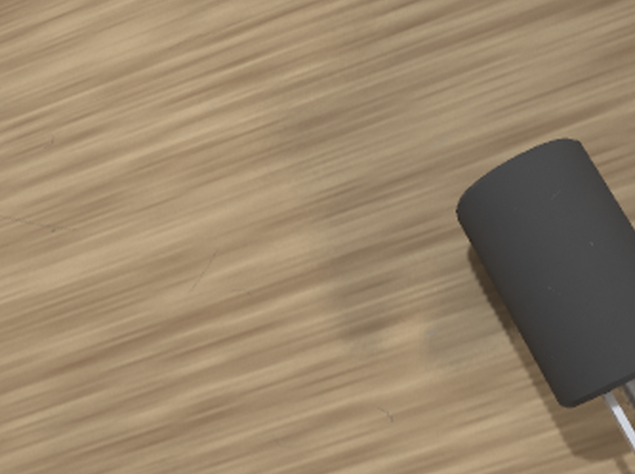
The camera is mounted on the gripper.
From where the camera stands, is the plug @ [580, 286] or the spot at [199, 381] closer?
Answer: plug @ [580, 286]
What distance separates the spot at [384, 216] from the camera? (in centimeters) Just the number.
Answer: 19.7
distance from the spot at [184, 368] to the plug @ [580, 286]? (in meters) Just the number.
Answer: 0.101
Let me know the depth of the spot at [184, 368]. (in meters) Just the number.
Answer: 0.201
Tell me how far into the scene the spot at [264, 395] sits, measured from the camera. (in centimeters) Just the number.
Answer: 19.5
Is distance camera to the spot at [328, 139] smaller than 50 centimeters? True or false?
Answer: True
